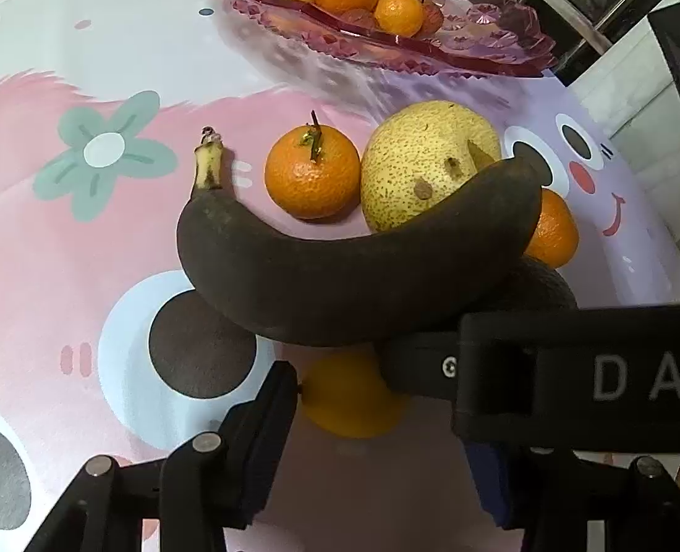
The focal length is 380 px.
Depth-wise, the tangerine at 312,171 exceeds the blackened banana at 345,277 by three centimetres.
Depth-wise, the spot at pixel 231,39 exceeds the spot at pixel 299,475 by seven centimetres.
Depth-wise, the spot at pixel 342,86 exceeds the yellow pear at 421,160 by eight centimetres.
Depth-wise, the spot at pixel 269,75 exceeds the small yellow citrus at 348,397 by eight centimetres.
The real-world distance between the spot at pixel 342,86 and the spot at pixel 269,75 is approximately four centimetres.
The distance separating the yellow pear at 421,160 and the small yellow citrus at 348,397 is roughly eight centimetres.
The depth at the spot at pixel 173,84 is seventeen centimetres.
